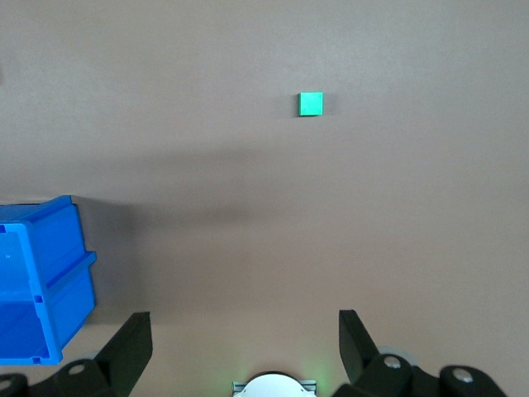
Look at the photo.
### Could you tell me the width of the green cube, in cm? Use a full sentence.
The green cube is roughly 3.6 cm across.

### What's the camera's distance to the green cube, in cm? Use a full sentence.
From the lens, the green cube is about 50.5 cm away.

